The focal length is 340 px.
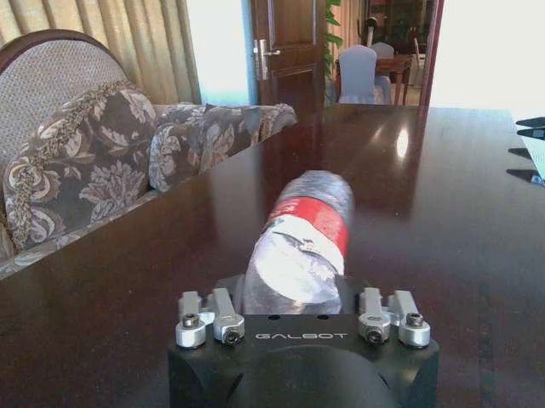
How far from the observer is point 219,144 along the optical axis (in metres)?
1.283

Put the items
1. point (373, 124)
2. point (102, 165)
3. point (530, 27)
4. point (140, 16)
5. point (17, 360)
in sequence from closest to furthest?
point (17, 360)
point (373, 124)
point (102, 165)
point (530, 27)
point (140, 16)

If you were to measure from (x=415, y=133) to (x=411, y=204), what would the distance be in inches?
12.93

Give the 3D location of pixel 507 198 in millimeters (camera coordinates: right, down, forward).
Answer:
(283, -12, 404)

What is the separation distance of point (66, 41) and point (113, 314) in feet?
5.254

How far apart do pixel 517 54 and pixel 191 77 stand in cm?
222.6

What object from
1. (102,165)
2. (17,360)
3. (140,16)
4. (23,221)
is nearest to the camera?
(17,360)

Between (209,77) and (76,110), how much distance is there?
4.086ft

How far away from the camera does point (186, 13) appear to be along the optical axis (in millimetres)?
2467

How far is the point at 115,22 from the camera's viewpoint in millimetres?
2211

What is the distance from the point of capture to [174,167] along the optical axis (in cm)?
134.1

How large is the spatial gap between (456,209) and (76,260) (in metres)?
0.409

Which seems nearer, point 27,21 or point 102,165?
point 102,165

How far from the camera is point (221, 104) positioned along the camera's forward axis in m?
2.378

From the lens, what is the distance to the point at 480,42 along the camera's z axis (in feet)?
5.953

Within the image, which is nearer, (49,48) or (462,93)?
(49,48)

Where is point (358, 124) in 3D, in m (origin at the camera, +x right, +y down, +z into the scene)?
(0.190, -0.189, 0.754)

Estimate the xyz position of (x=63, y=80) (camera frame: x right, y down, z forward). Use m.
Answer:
(-0.866, -0.526, 1.364)

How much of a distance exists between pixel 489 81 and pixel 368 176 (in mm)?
1858

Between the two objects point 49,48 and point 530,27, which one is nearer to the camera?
point 49,48

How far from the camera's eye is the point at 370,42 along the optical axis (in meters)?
5.561

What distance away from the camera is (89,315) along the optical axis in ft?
0.838

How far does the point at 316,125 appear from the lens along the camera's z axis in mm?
754
